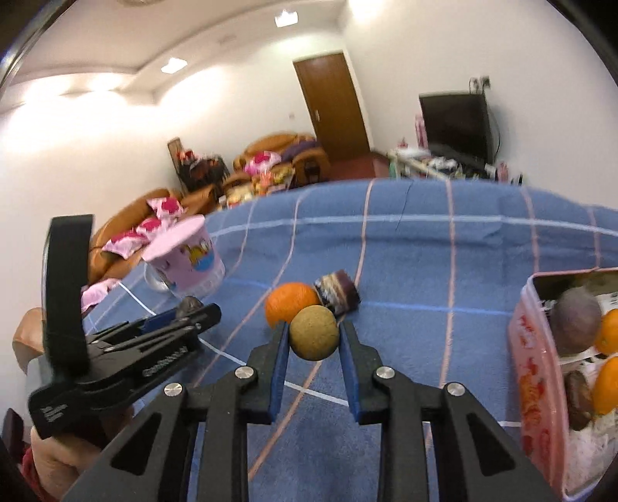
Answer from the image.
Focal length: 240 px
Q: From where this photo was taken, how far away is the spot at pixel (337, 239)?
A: 10.1 inches, roughly.
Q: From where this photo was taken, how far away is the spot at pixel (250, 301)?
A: 9.7 inches, roughly.
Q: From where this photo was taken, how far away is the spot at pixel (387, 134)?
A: 116.0 inches, roughly.
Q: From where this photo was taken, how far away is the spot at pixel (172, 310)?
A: 7.6 inches, roughly.
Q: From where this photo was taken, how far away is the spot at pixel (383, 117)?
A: 110.9 inches, roughly.
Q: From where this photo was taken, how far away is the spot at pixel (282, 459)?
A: 4.4 inches, roughly.
